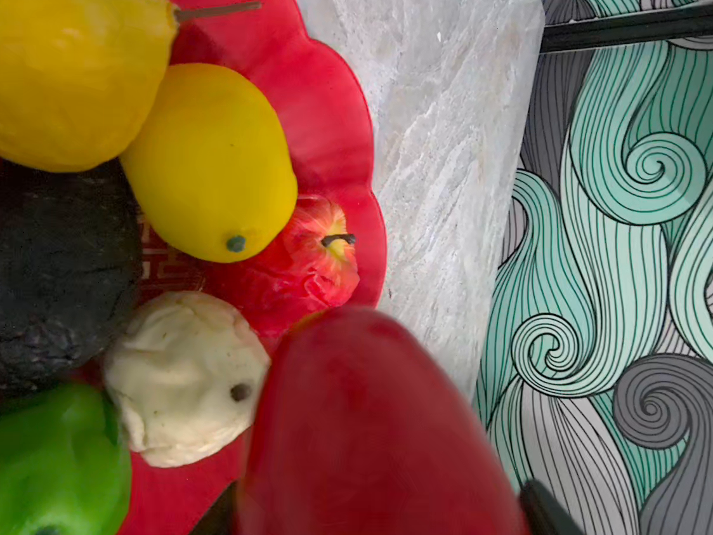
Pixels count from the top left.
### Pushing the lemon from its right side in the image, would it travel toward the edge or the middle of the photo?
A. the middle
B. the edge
B

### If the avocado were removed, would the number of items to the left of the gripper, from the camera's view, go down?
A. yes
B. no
A

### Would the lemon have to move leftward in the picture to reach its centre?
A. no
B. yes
A

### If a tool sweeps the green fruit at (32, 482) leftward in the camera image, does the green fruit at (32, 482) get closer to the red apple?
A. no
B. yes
A

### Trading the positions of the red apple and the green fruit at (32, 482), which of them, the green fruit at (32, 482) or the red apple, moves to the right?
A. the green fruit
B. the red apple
A

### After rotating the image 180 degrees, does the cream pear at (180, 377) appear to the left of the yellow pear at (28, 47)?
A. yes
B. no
A

